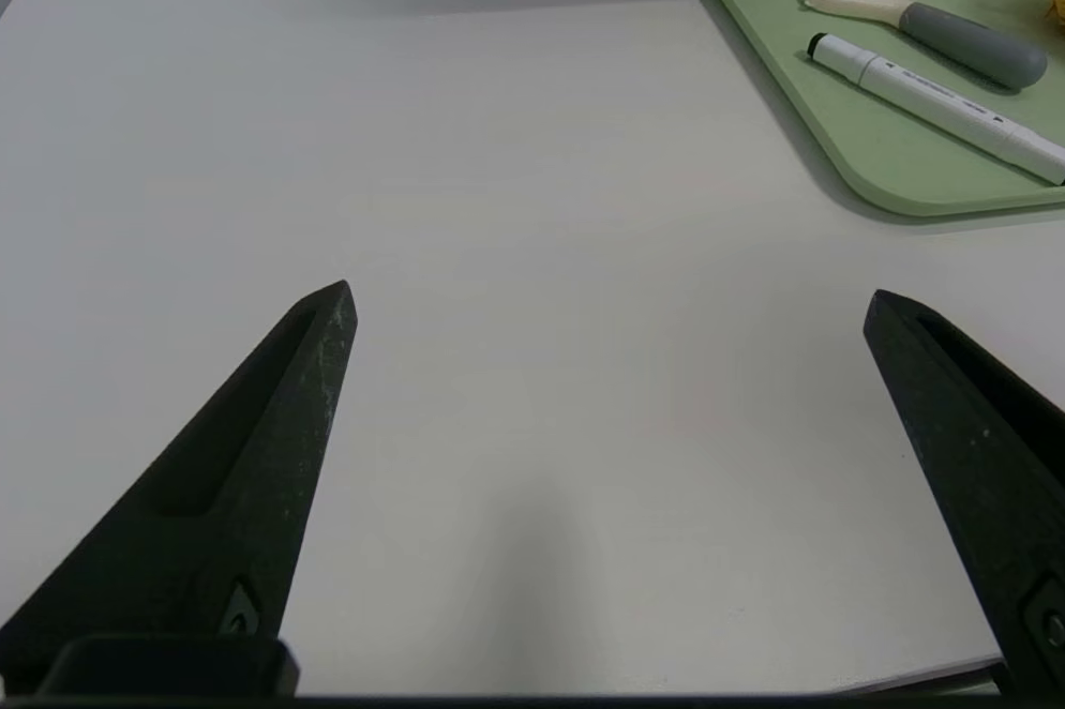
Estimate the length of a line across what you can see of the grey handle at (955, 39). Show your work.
True span ≈ 8.3 cm
Endpoints: (902, 18), (1043, 74)
Span in the image = √((1043 - 902)² + (74 - 18)²) = 152 px
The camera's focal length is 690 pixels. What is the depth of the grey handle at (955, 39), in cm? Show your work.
Depth = focal length × true span / span in the image = 690 × 8.3 / 152 = 37.7 cm
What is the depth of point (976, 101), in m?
0.365
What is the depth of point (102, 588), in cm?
6.5
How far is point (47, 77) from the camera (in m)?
0.363
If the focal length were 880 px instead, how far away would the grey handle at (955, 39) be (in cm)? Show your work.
Depth = focal length × true span / span in the image = 880 × 8.3 / 152 = 48.1 cm
